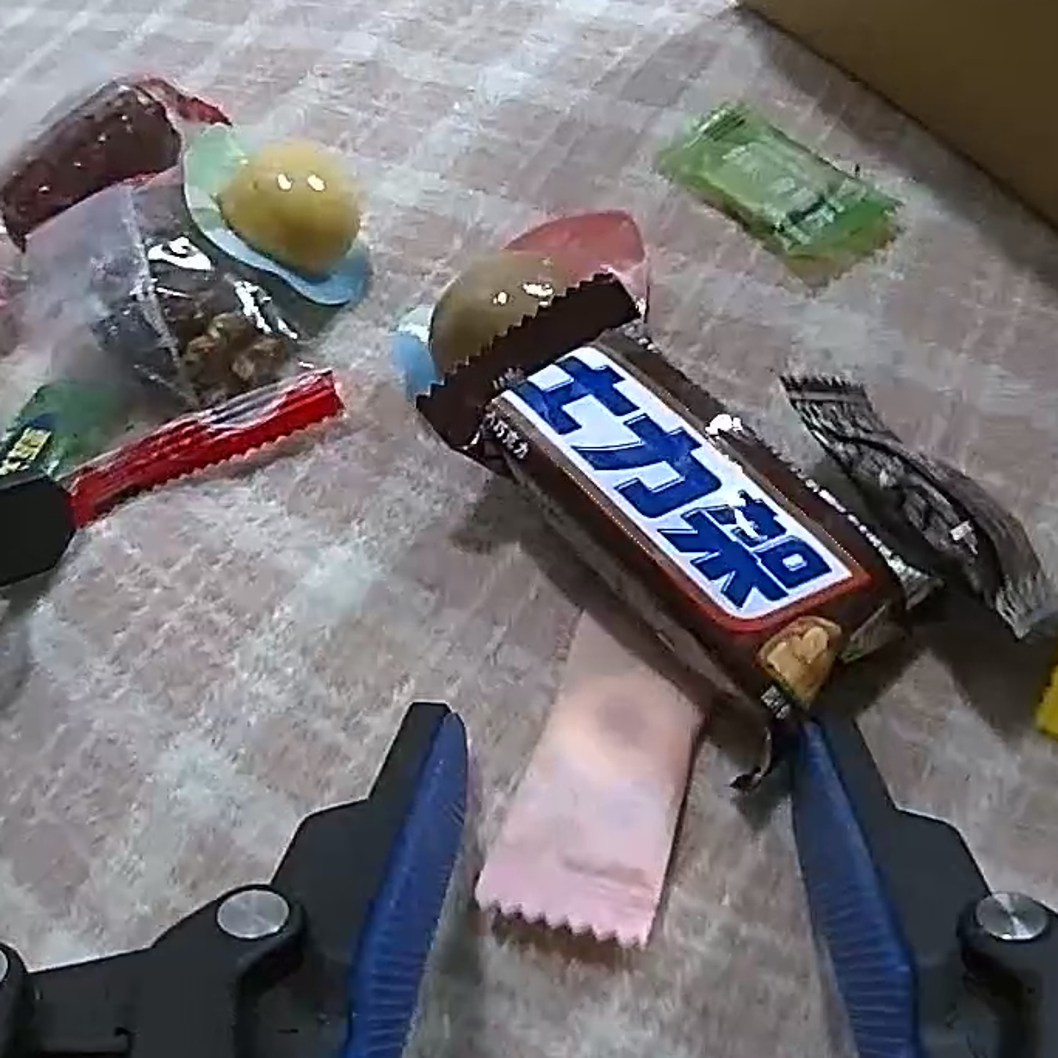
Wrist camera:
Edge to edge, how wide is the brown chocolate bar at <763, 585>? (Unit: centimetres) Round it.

3 centimeters

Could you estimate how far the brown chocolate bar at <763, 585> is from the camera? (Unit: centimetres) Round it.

12 centimeters

